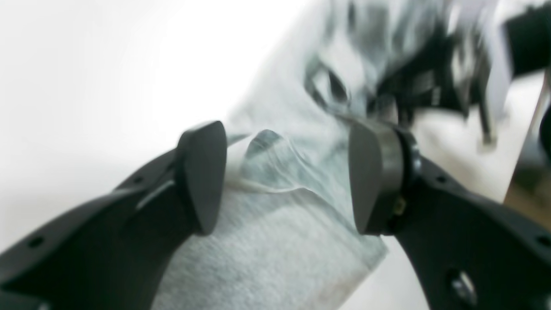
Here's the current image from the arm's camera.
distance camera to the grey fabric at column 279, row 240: 25.2 cm
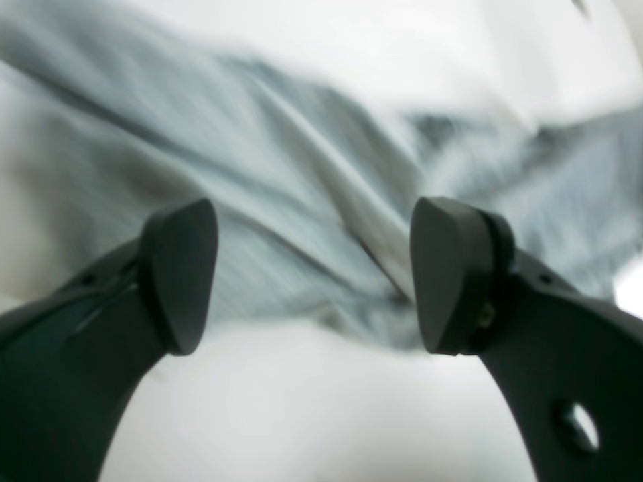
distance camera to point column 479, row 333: 8.2 cm
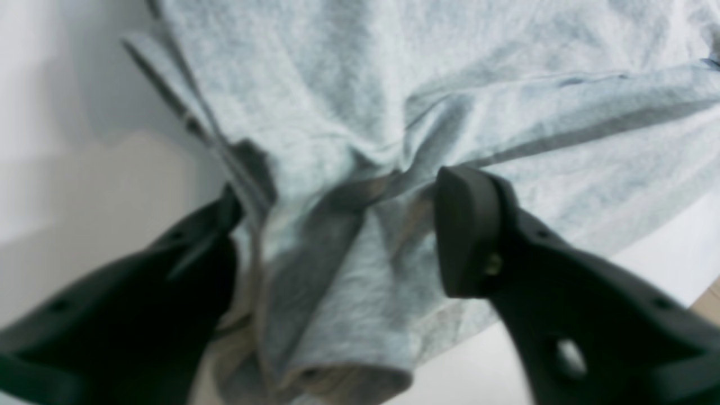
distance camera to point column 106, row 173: 9.2 cm
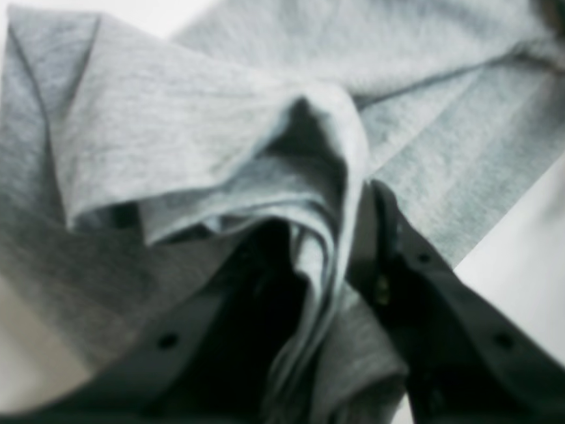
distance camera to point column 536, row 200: 20.7 cm
